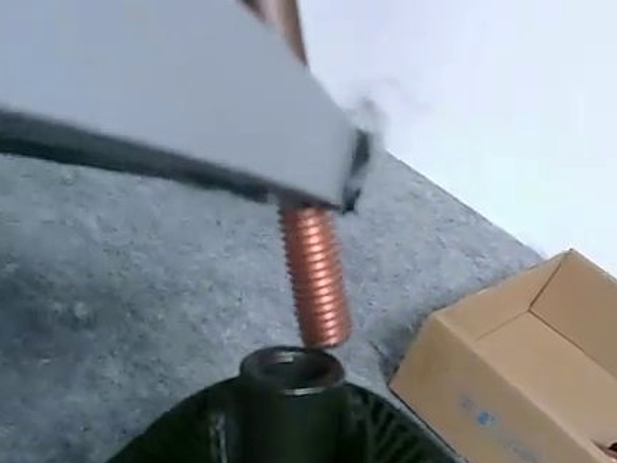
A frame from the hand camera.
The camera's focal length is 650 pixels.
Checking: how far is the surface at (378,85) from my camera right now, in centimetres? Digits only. 55.2
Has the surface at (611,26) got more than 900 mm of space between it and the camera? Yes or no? no
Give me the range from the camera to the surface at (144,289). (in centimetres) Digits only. 31.5
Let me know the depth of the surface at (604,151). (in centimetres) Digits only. 44.4
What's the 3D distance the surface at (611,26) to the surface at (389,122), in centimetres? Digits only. 18.5
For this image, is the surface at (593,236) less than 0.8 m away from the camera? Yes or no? yes
